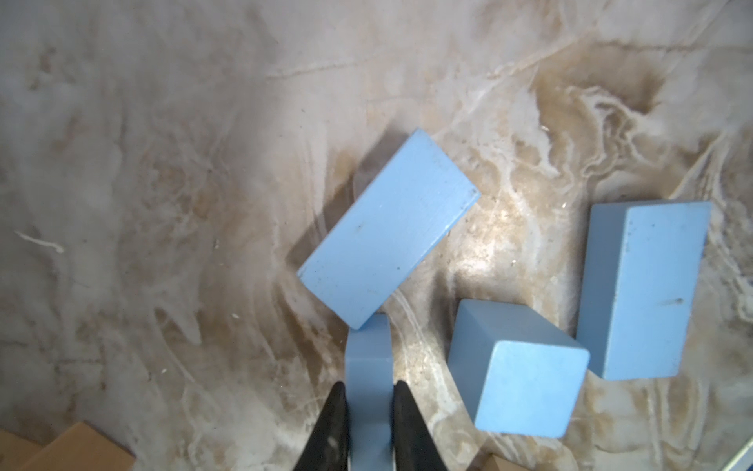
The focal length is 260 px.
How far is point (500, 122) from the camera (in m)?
0.093
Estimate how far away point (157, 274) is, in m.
0.102
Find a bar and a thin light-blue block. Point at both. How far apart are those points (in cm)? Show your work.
Bar: at (644, 285), depth ~ 9.0 cm
Thin light-blue block: at (369, 358), depth ~ 7.7 cm
Difference across the image ~ 9.5 cm
Depth difference = 9.0 - 7.7 = 1.3 cm
Distance = sqrt(difference across the image**2 + depth difference**2) = sqrt(9.5**2 + 1.3**2) = 9.6 cm
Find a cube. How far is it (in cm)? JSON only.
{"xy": [526, 387], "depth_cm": 7.9}
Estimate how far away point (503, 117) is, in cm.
9.3
